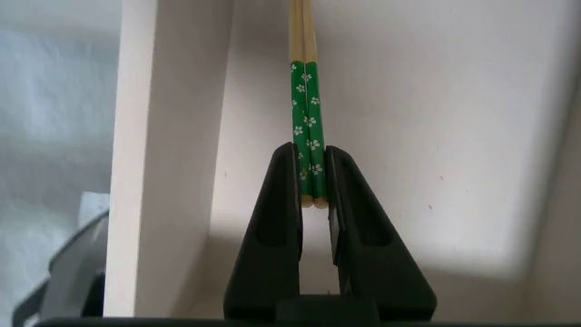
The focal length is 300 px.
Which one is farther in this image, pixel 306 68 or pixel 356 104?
pixel 356 104

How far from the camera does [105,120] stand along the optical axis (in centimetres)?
65.6

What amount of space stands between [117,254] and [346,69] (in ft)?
0.76

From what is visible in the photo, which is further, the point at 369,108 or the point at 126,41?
the point at 369,108

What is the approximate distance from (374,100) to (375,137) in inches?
1.38

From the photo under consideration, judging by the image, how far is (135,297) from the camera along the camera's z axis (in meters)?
0.16

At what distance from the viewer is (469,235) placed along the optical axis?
290 millimetres

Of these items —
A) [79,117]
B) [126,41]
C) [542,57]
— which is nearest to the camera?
[126,41]

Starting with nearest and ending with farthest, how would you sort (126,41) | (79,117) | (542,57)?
(126,41), (542,57), (79,117)

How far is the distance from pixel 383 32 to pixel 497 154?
0.517 feet

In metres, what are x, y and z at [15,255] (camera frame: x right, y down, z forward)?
(-0.692, 0.235, 0.755)

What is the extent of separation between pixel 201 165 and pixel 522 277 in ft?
1.07

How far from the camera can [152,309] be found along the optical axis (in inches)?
7.31

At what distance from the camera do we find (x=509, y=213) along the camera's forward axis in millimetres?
284

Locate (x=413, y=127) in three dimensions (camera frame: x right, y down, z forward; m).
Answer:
(0.118, -0.033, 0.281)

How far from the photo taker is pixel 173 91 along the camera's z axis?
17.2cm

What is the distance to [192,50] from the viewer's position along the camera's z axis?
0.634ft

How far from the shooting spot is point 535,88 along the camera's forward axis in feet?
0.88

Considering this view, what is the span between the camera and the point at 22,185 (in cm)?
70.9

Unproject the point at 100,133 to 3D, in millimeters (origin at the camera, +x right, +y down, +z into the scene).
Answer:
(-420, -65, 663)

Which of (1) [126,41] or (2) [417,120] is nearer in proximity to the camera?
(1) [126,41]

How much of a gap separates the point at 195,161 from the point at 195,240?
0.08 meters

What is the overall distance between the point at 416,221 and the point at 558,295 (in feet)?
0.42
